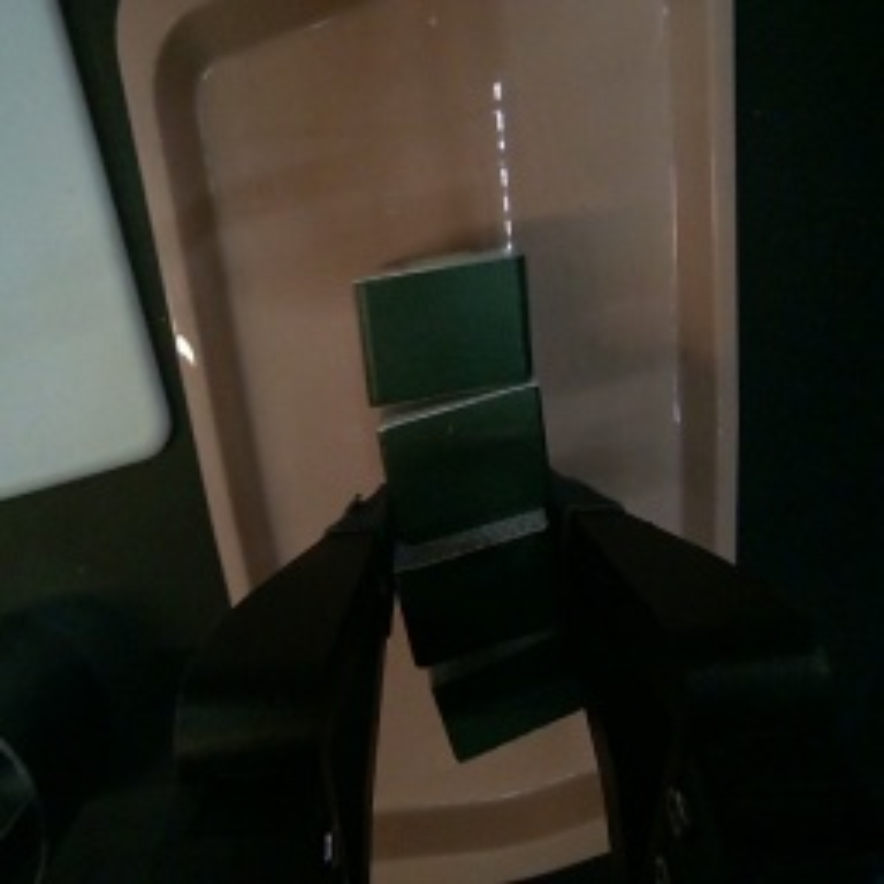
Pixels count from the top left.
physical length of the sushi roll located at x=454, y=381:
3.3 cm.
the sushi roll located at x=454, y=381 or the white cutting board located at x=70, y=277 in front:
The sushi roll.
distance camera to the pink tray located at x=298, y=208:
15.0 cm.
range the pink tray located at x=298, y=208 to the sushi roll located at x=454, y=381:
7.0 cm.
